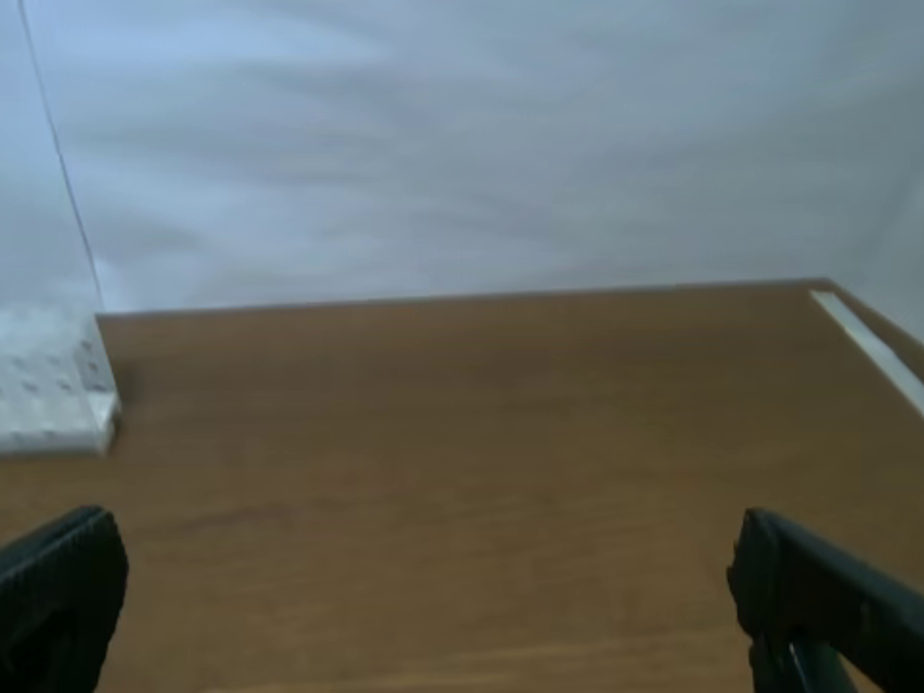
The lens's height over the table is 12.5 inches.
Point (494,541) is 0.0 inches above the table.
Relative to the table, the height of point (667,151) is 5.9 inches.
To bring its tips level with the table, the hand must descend 9.4 inches.
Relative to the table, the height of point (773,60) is 9.2 inches.
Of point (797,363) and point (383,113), point (797,363) is lower.
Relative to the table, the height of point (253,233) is 3.1 inches.
